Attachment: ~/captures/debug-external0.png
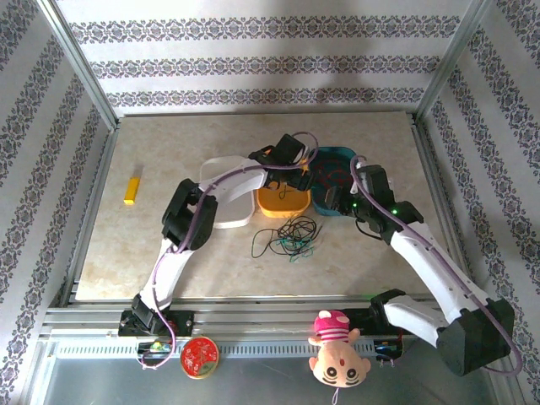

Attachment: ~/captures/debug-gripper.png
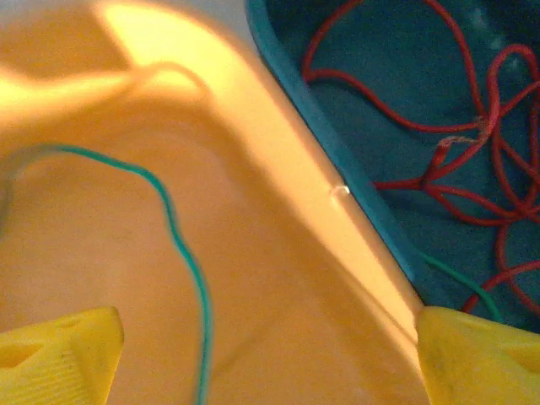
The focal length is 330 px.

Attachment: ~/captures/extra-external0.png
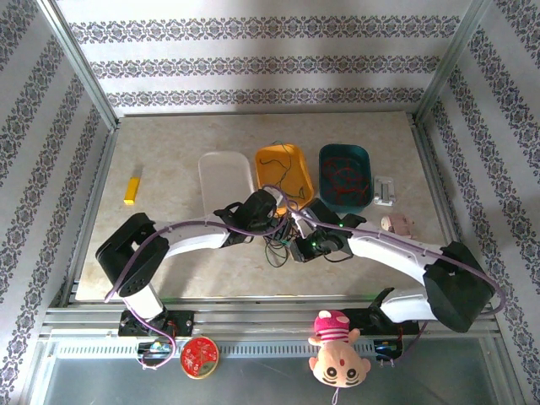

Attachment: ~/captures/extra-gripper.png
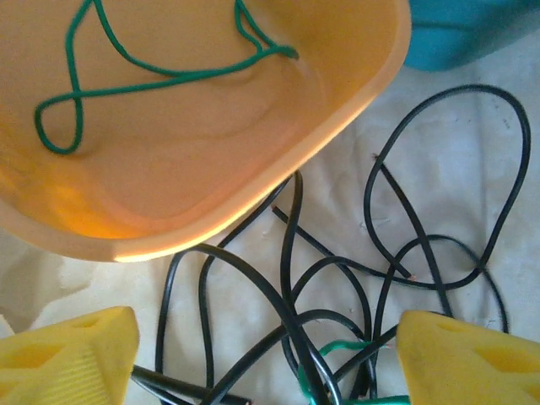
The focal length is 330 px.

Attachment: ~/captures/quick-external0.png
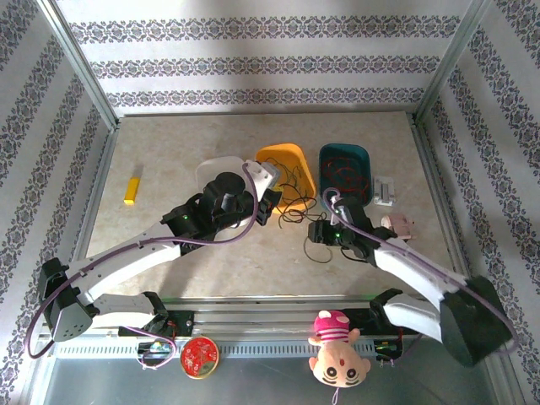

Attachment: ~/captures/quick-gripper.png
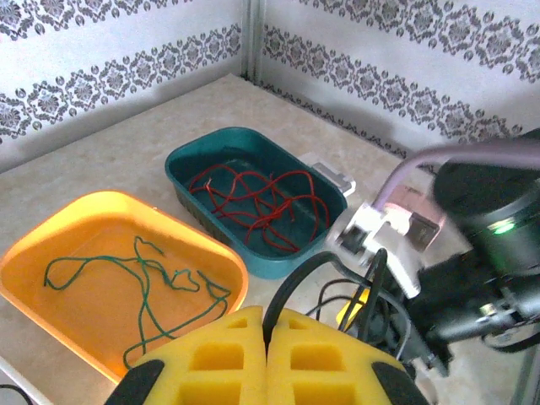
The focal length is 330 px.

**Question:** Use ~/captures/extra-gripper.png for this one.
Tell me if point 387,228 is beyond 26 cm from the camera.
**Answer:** no

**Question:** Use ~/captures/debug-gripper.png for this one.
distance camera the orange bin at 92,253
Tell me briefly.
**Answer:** 14.2 cm, roughly.

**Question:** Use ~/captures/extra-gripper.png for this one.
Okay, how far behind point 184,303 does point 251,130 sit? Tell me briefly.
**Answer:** By about 2.4 cm.

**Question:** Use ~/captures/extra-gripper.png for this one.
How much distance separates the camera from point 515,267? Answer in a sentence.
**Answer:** Point 515,267 sits about 17.5 cm away.

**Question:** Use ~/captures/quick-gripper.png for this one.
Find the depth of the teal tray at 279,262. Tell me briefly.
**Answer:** Somewhere near 36.5 cm.

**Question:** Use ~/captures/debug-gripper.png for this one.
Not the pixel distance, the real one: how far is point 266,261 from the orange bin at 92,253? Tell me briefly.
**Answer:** Just about 7.5 cm.

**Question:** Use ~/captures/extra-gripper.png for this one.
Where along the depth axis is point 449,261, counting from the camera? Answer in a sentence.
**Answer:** It's about 17.0 cm away.

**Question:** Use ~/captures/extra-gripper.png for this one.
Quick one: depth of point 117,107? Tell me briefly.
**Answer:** 16.2 cm or so.

